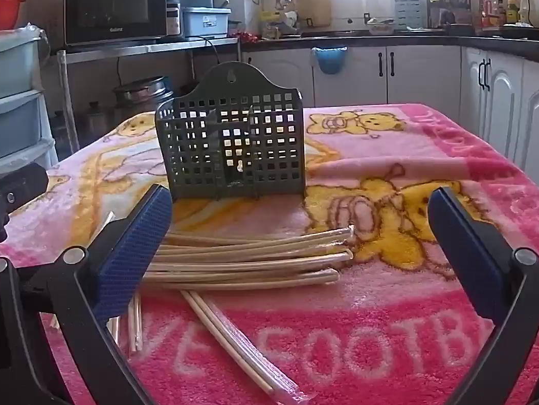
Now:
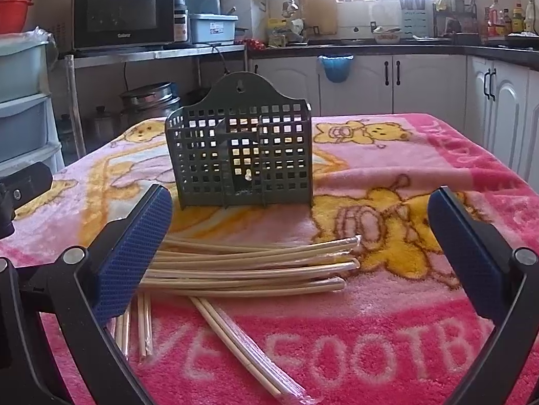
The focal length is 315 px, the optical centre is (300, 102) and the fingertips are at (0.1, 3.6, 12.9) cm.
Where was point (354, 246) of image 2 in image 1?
[348, 237]
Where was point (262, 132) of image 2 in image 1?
[253, 122]
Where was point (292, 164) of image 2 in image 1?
[284, 154]
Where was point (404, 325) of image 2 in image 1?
[399, 318]
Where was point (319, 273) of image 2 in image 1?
[311, 265]
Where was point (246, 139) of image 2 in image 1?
[237, 129]
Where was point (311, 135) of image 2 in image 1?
[303, 125]
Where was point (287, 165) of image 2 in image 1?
[279, 155]
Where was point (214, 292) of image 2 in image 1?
[205, 285]
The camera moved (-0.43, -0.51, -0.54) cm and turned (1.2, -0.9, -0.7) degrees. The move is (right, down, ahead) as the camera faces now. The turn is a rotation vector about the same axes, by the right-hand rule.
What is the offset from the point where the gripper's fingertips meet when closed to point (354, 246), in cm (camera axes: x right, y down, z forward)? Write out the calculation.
Same point in image 1: (348, 237)
Lens distortion: too large to triangulate
Depth ≈ 27.5 cm
Right of the camera ≈ 5.2 cm
Down from the camera ≈ 13.7 cm
From the fingertips = (right, down, depth) - fingertips = (5.2, 13.7, 27.5) - (0.1, 3.6, 12.9) = (5.1, 10.1, 14.6) cm
If I closed now, would that point be between the fingertips? no
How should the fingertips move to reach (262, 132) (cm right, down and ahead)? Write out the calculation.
Same point in image 1: (253, 122)
Lens distortion: small
With the camera's turn undone = (253, 122) rotated by (-1.2, 0.9, 0.7) degrees = (258, 128)
Disparity in x = 258 - 262 = -4 px, too small to triangulate
Depth ≈ 35.8 cm
Right of the camera = (x - centre x) × depth / focal length = (262 - 300) × 35.8 / 315 = -4.3 cm
Down from the camera = (y - centre y) × depth / focal length = (132 - 102) × 35.8 / 315 = 3.4 cm
From the fingertips = (right, down, depth) - fingertips = (-4.3, 3.4, 35.8) - (0.1, 3.6, 12.9) = (-4.4, -0.2, 22.9) cm
If I closed now, would that point be between the fingertips? no
